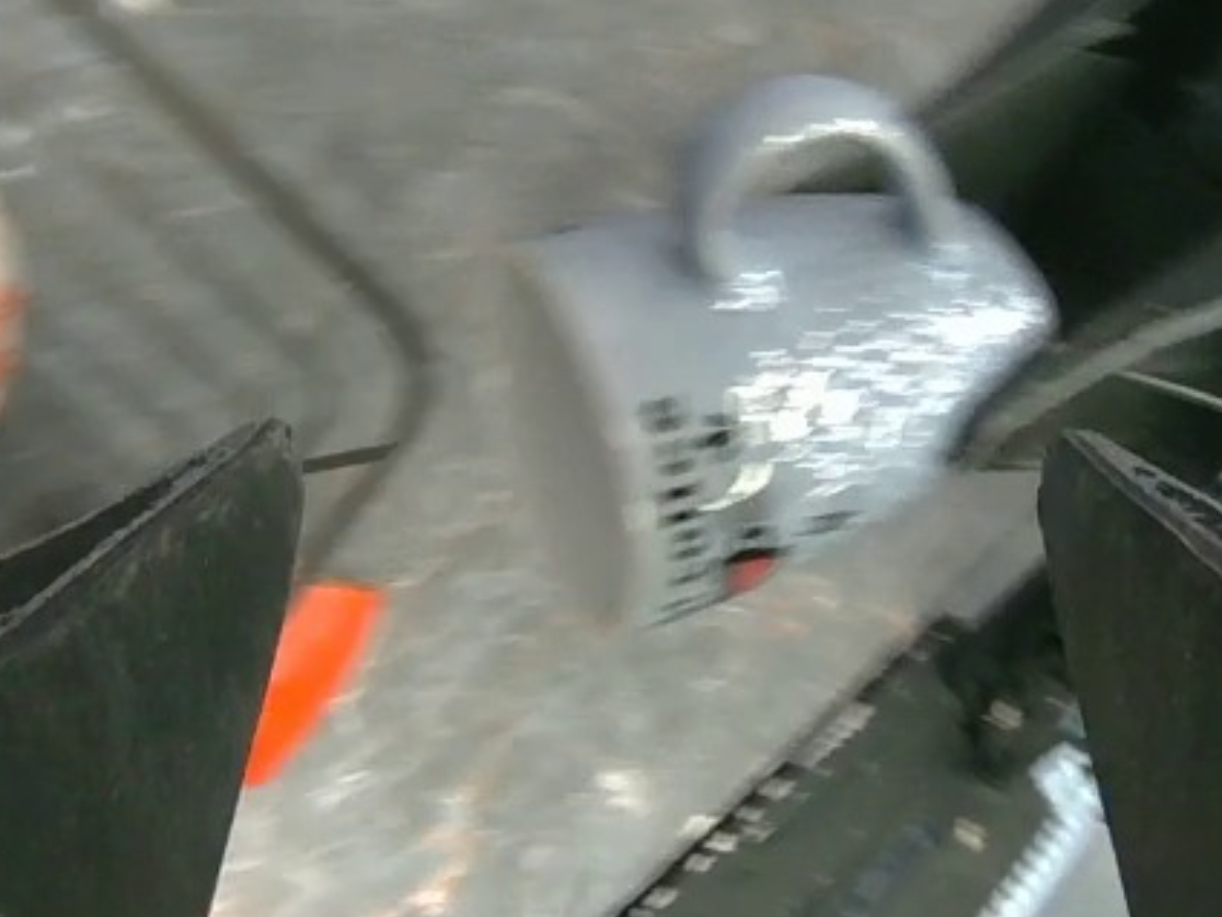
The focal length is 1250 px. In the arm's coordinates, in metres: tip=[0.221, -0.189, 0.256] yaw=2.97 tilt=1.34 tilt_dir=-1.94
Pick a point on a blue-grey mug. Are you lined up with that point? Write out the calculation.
Blue-grey mug: pixel (762, 344)
Where the gripper would land if lowered vertically: (76, 652)
Gap right in the picture ≈ 0.027 m
Gap up in the picture ≈ 0.025 m
Picture right, in the arm's axes = (cos(yaw), sin(yaw)) = (cos(2.97), sin(2.97)) = (-0.985, 0.171)
Picture up, in the arm's axes = (-sin(yaw), cos(yaw)) = (-0.171, -0.985)
Move = gap right × picture right + gap up × picture up = 0.027 × (-0.985, 0.171) + 0.025 × (-0.171, -0.985) = (-0.031, -0.020) m
New position = tip + move = (0.221, -0.189) + (-0.031, -0.020) = (0.190, -0.209) m
Distance to move = √((-0.031)² + (-0.020)²) = 0.037 m
Lined up (within 0.02 m)? 0.037 ≥ 0.02, so no
